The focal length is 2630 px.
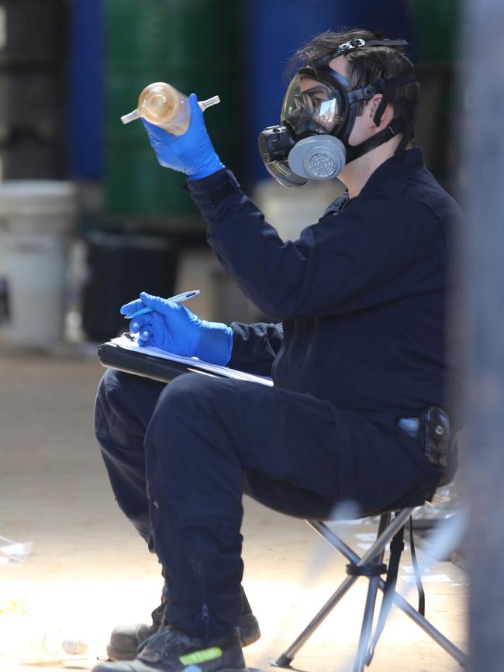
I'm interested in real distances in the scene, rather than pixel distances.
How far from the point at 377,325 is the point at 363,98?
52 centimetres

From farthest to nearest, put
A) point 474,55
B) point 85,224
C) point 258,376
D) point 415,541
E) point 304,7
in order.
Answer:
point 85,224 > point 304,7 > point 415,541 > point 258,376 > point 474,55

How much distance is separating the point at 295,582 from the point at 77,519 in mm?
1632

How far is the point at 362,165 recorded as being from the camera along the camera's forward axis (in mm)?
5598

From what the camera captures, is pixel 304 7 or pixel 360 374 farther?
pixel 304 7

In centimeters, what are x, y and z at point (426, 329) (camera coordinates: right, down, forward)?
(36, -1, 536)

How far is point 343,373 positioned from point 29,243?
420 inches

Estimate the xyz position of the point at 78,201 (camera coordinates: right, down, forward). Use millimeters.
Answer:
(-1172, -907, 17766)

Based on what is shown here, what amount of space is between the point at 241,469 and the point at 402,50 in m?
1.26

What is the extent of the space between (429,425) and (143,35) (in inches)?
462

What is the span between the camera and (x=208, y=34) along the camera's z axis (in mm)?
16734

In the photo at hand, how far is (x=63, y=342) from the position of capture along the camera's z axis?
16.3 m

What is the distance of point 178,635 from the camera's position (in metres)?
5.13

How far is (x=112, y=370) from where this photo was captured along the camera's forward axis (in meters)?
5.85

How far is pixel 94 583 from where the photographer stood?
7.21 m

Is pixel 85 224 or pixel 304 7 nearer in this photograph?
pixel 304 7

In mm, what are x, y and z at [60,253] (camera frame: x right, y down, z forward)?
(-1176, -504, 16109)

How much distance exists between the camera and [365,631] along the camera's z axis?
5371mm

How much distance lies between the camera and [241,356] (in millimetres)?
6273

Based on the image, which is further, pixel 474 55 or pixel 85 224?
pixel 85 224

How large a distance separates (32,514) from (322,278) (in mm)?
3842

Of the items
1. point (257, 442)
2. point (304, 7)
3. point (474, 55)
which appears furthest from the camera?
point (304, 7)

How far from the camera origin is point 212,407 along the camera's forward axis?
5051 mm
